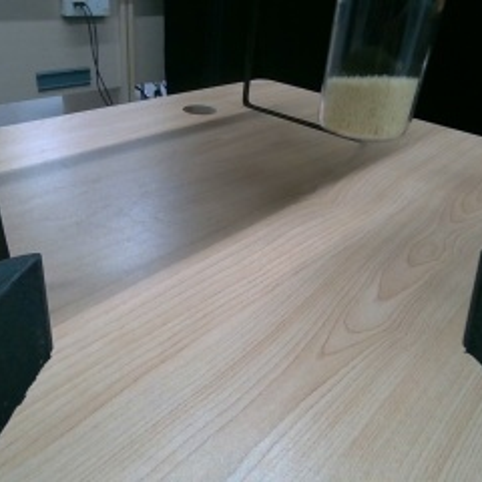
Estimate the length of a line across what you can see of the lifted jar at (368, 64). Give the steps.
Actual size ≈ 7.2 cm
Endpoints: (328, 58), (423, 74)
Size in pixels = √((423 − 328)² + (74 − 58)²) = 96 px
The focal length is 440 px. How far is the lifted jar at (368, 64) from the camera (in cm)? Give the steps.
Depth = focal length × actual size ÷ size in pixels = 440 × 7.2 ÷ 96 = 33.0 cm
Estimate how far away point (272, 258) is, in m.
0.385
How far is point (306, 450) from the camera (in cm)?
22.9
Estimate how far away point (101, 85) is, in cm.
184.3
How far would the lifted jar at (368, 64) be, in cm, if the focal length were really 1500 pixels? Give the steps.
Depth = focal length × actual size ÷ size in pixels = 1500 × 7.2 ÷ 96 = 112.5 cm
